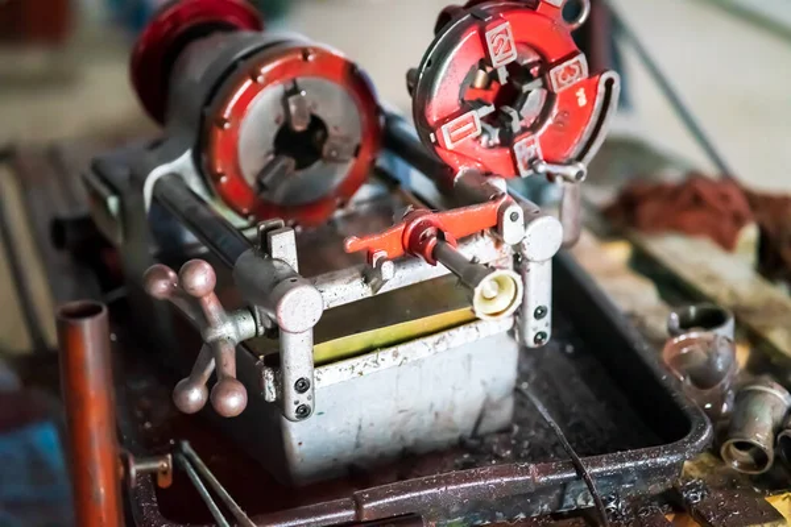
Give me the range from the camera to the metal pipe near (201, 219).
A: 5 feet
B: 10 feet
C: 21 feet
A
Is the red lever handle more remote from the camera than the spot at pixel (202, 136)?
A: No
B: Yes
A
the camera and the spot at pixel (288, 349) less than 2.1 feet apart?
A: No
B: Yes
A
Let me know the depth of the spot at pixel (311, 90).
A: 5 feet
B: 10 feet
C: 2 feet
A
Where along the depth axis is the spot at pixel (277, 269), counting from the camera?
A: 9 feet
B: 20 feet
C: 4 feet
D: 43 feet
C
